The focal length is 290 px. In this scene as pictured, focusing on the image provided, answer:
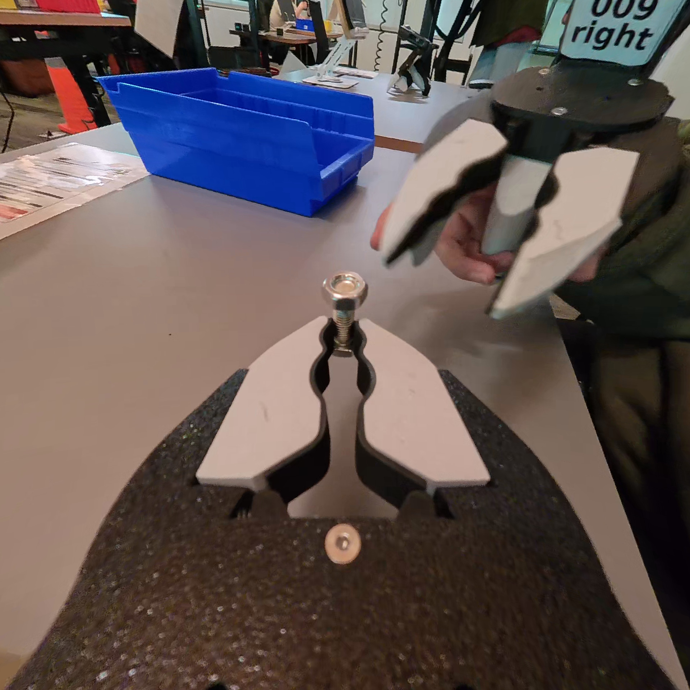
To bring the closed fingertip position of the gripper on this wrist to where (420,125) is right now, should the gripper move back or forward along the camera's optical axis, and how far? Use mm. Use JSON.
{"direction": "forward", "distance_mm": 590}

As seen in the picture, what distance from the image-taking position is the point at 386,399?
83 mm

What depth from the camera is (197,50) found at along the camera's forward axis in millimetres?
2444

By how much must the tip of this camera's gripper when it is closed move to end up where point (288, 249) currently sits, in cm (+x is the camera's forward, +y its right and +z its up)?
(18.0, -6.3, 9.6)

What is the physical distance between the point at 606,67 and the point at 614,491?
9.07 inches

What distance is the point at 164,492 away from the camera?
0.198 feet

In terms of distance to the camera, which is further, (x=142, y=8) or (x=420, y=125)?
(x=142, y=8)

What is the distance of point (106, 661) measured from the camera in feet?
0.12

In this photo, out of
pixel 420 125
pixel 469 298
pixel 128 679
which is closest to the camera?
pixel 128 679

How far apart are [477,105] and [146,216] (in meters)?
0.36

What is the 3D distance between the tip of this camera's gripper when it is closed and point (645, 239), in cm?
21.2

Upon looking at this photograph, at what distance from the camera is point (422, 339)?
0.25 meters

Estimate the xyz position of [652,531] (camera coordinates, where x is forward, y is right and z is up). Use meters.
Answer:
(0.197, 0.209, -0.127)

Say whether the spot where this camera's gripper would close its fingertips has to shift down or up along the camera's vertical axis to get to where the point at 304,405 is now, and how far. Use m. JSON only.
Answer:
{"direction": "down", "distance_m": 0.028}

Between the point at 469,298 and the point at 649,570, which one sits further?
the point at 469,298

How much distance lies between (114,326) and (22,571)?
6.12 inches

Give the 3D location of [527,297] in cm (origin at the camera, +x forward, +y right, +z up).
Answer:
(10.2, 6.5, 1.7)

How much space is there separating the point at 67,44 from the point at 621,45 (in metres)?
2.25

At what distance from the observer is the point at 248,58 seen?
73.5 centimetres

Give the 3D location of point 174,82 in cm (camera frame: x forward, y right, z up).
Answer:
(42.0, -24.7, 38.1)

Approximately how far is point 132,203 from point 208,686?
0.46m

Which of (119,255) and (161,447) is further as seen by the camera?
(119,255)

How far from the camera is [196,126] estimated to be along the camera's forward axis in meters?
0.34

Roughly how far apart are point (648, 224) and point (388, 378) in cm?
22.6

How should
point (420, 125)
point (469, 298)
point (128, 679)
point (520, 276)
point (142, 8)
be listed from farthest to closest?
point (142, 8), point (420, 125), point (469, 298), point (520, 276), point (128, 679)

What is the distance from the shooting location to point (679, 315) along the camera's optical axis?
8.44 inches

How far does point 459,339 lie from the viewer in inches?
9.91
